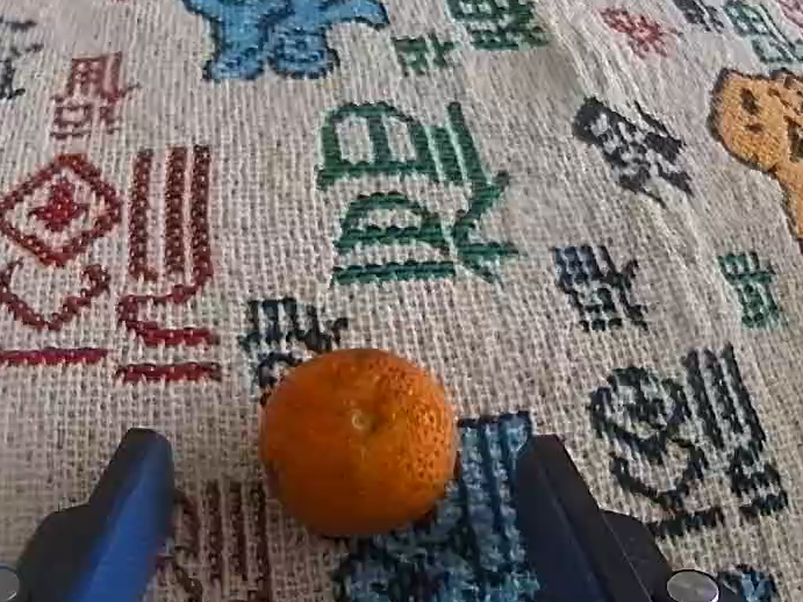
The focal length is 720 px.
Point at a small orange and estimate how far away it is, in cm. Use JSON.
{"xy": [360, 424], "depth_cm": 10.6}
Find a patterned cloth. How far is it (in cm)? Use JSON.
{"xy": [186, 88], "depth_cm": 17.5}
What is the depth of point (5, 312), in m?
0.14
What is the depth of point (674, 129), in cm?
18.3
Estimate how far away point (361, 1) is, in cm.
20.2
